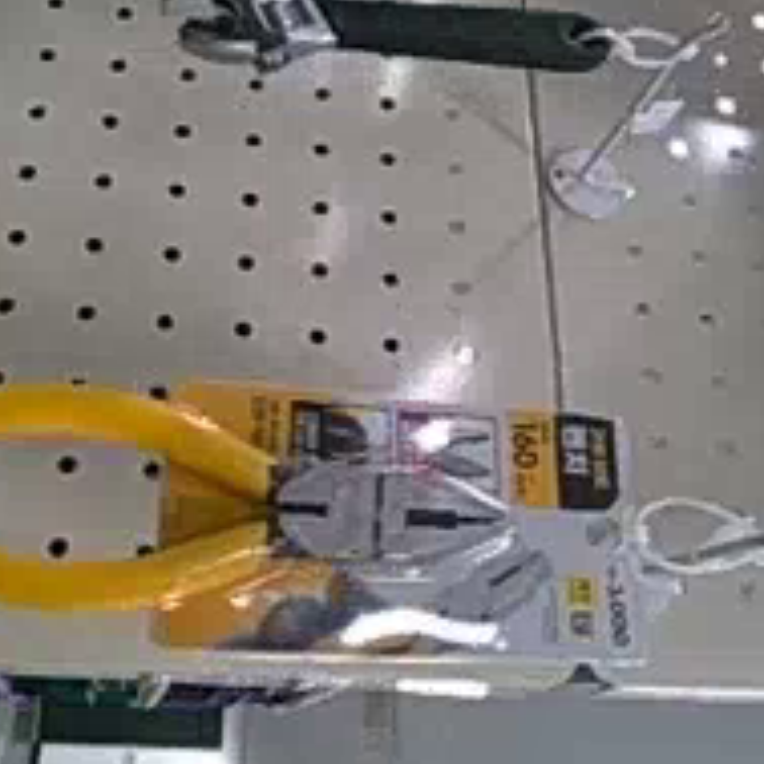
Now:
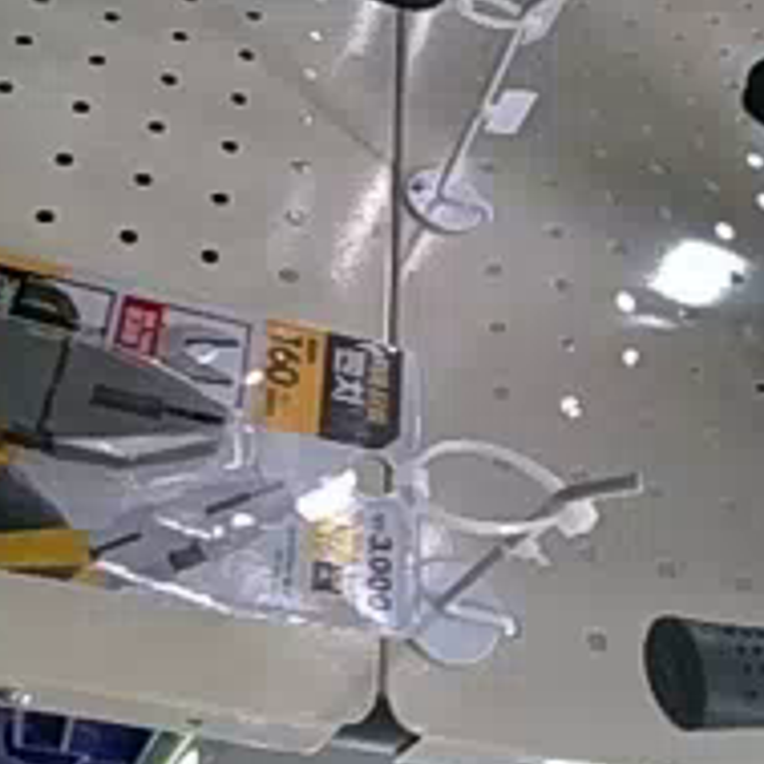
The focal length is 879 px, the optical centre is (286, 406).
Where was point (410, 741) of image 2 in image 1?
[604, 687]
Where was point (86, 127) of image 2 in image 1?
[263, 162]
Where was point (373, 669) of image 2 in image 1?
hidden
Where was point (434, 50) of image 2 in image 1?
hidden
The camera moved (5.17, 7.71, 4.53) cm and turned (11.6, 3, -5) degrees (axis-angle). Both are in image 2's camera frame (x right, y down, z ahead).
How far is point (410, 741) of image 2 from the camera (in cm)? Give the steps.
Same point in image 1: (604, 687)
Lens distortion: small
Without the rotation = (604, 687) rotated by (-11.6, -3, 5) degrees = (545, 920)
Shift in y = 920 - 741 = 179 px
Pixels from centre = 920 - 406 = 514 px
Depth = (focal length * move down - pixels from centre * move ahead) / shift = (879 * 7.71 - 514 * 4.53) / 179 = (6777.09 - 2328.42) / 179 = 4448.67 / 179 = 24.9 cm
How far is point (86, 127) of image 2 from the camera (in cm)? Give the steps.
Same point in image 1: (263, 162)
Lens distortion: small
Without the rotation = (263, 162) rotated by (-11.6, -3, 5) degrees = (231, 342)
Shift in y = 342 - 127 = 215 px
Pixels from centre = 342 - 406 = -64 px
Depth = (focal length * move down - pixels from centre * move ahead) / shift = (879 * 7.71 - (-64) * 4.53) / 215 = (6777.09 - (-289.92)) / 215 = 7067.01 / 215 = 32.9 cm
